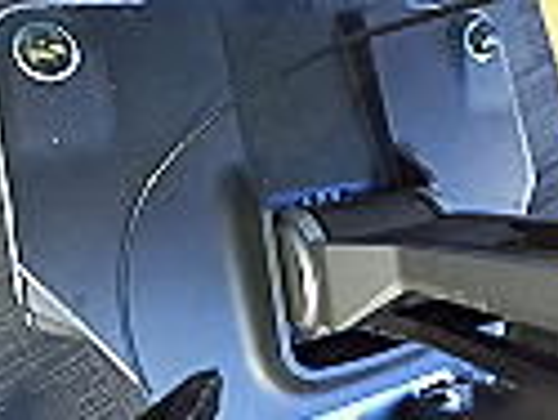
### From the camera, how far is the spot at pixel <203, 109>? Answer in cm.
43.3 centimetres

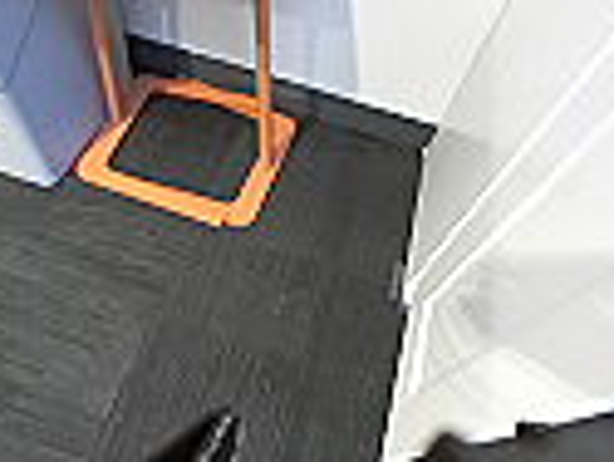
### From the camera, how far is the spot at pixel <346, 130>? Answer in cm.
137.0 centimetres

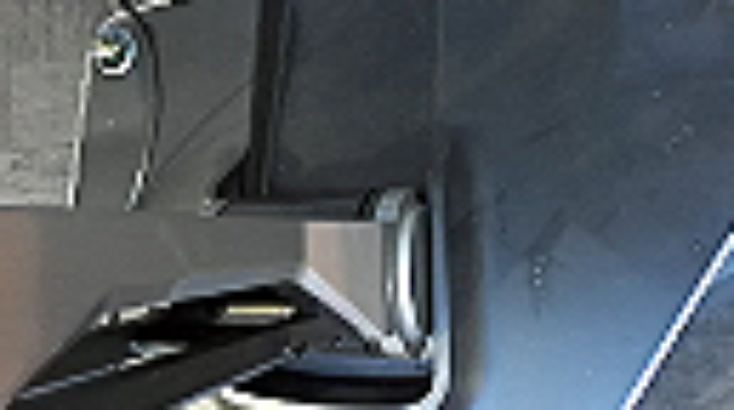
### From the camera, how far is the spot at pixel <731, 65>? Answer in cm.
34.7 centimetres

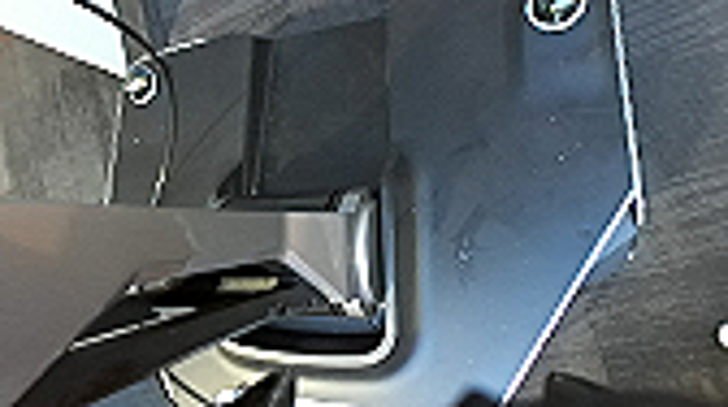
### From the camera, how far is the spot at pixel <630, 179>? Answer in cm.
33.2 centimetres

